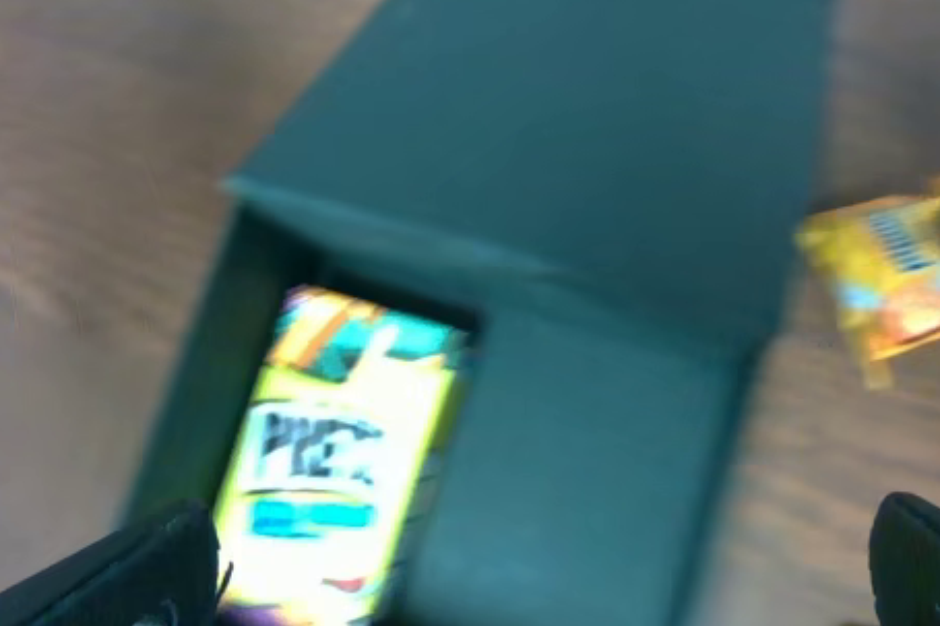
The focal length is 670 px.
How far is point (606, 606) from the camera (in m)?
0.272
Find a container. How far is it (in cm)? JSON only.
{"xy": [581, 451], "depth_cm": 28.5}
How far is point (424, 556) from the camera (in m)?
0.287
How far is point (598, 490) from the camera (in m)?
0.281
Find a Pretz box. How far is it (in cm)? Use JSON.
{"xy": [343, 451], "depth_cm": 26.7}
